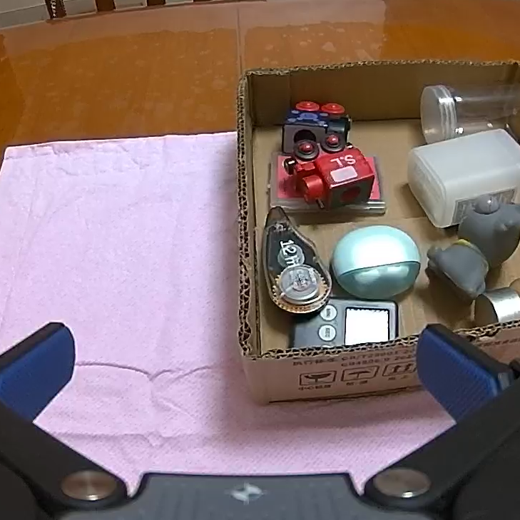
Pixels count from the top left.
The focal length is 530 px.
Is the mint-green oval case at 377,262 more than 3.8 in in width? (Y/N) N
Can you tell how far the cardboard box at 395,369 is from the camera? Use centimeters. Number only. 28.0
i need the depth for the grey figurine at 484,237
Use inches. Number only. 12.3
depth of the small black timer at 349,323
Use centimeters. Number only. 32.4
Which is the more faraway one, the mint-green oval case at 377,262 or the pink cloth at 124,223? pink cloth
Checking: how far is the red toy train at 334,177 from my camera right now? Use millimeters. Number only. 362
